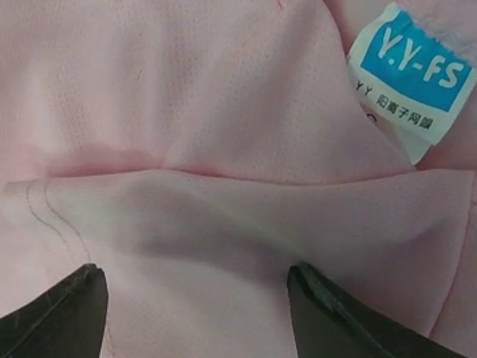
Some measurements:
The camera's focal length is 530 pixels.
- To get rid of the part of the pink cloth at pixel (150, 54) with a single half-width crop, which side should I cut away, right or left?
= left
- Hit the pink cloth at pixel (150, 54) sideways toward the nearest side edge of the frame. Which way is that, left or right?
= left
